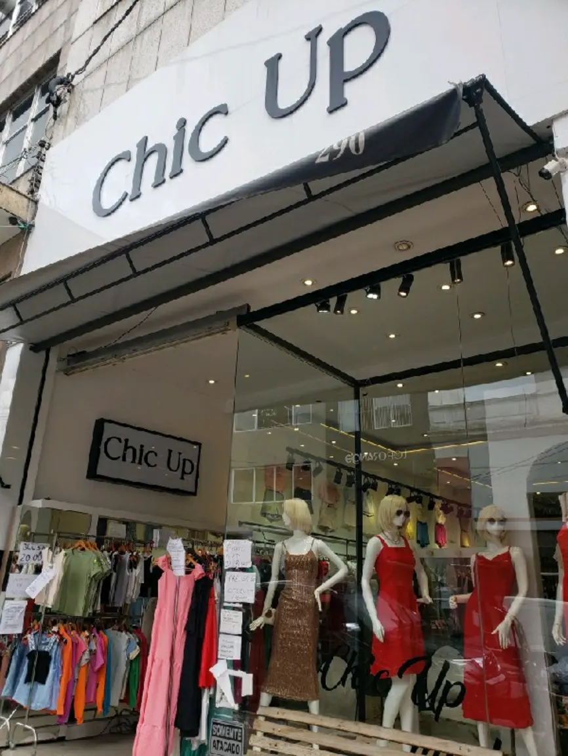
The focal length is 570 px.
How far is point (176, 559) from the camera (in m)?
4.347
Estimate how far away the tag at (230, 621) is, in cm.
417.7
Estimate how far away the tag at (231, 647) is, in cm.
412.0
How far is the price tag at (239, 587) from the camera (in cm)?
421.6
